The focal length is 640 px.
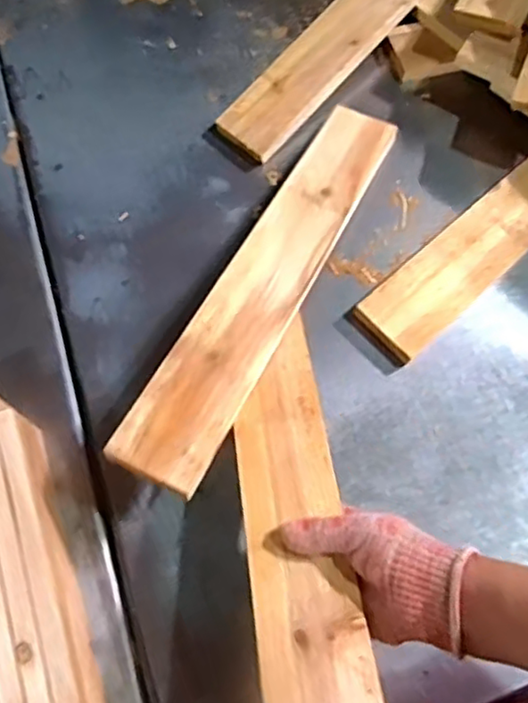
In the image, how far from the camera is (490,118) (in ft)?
2.625

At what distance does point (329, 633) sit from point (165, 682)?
182mm

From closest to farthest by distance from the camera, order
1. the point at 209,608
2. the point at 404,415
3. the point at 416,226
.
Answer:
the point at 209,608
the point at 404,415
the point at 416,226

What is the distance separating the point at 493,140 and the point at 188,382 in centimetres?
52.5

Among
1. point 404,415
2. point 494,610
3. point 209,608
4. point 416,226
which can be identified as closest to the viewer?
point 494,610

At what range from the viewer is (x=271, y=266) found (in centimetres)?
63.4

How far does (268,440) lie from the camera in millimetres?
557

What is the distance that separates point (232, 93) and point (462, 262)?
0.372 metres

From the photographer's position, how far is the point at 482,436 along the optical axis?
651mm

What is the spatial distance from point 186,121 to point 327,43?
210mm

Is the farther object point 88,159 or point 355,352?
point 88,159

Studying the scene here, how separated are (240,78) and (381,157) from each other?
0.744 feet

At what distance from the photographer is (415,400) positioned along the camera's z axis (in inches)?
26.01

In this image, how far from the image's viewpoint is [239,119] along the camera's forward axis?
0.767 m

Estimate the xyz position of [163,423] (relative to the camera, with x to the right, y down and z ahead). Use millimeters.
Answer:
(-85, 61, 542)

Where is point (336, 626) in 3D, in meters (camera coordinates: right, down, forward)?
(0.051, 0.195, 0.464)

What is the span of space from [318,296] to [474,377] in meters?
0.186

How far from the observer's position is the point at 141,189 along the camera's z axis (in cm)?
74.9

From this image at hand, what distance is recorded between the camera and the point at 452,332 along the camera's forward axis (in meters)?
0.696

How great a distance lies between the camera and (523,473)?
637 mm

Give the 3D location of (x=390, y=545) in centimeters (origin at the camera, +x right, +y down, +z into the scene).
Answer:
(9.0, 13.8, 46.5)

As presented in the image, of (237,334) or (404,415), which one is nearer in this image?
(237,334)
